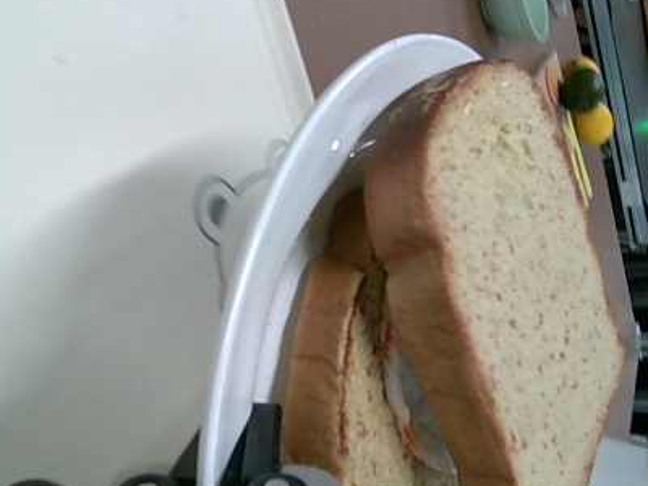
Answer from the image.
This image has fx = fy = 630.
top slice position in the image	x=498, y=294
